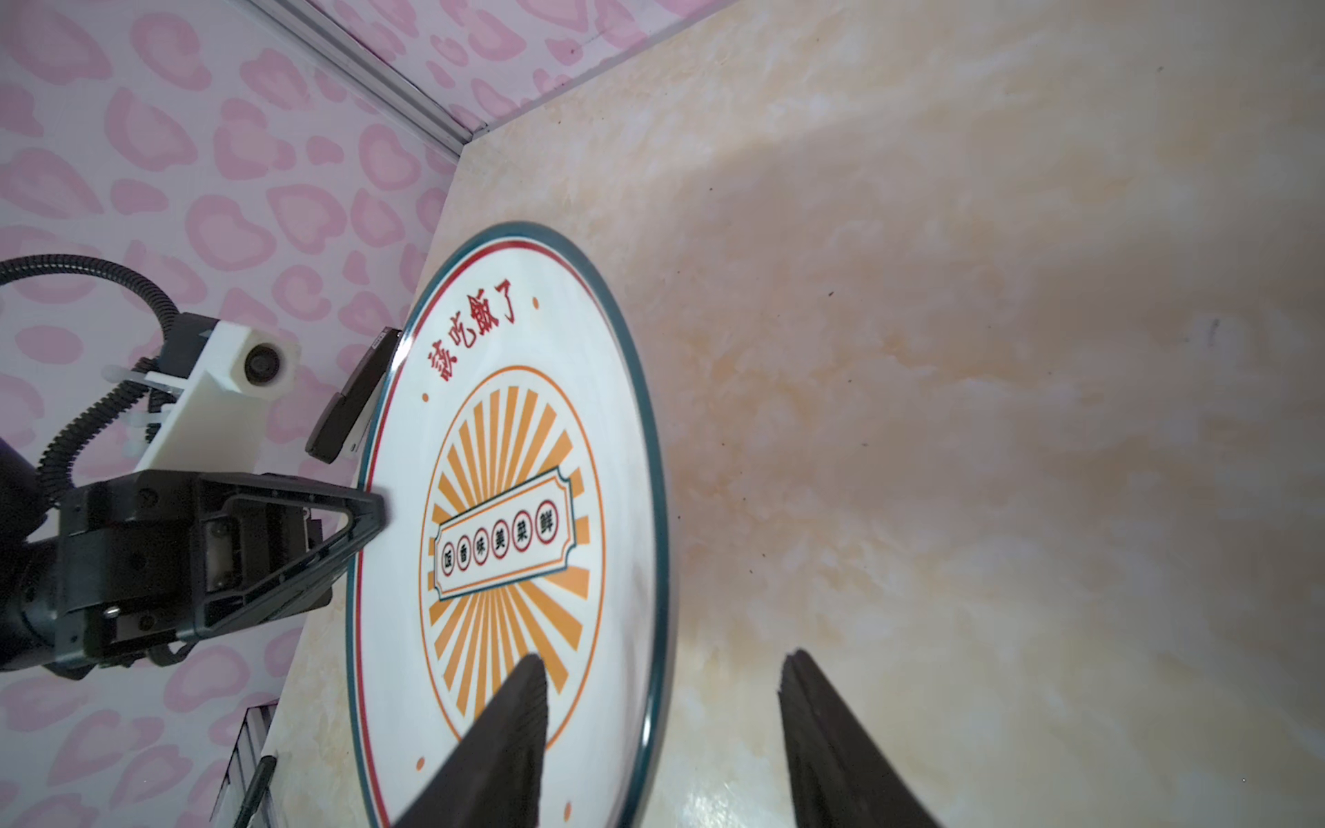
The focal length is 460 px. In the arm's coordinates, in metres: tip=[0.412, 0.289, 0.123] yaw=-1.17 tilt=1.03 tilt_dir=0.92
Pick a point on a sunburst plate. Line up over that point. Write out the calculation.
Sunburst plate: pixel (500, 465)
Spot straight below the gripper: (655, 681)
Error right in the picture ~ -0.072 m
Error up in the picture ~ 0.056 m
Picture right, in the arm's axes = (cos(yaw), sin(yaw)) = (cos(-1.17), sin(-1.17)) = (0.390, -0.921)
Picture up, in the arm's axes = (-sin(yaw), cos(yaw)) = (0.921, 0.390)
Move = error right * picture right + error up * picture up = -0.072 * (0.390, -0.921) + 0.056 * (0.921, 0.390) = (0.023, 0.088) m
New position = tip + move = (0.412, 0.289) + (0.023, 0.088) = (0.435, 0.377) m
Length of the move = sqrt(0.023**2 + 0.088**2) = 0.091 m
Already lined up (within 0.02 m)? 0.091 >= 0.02, so no
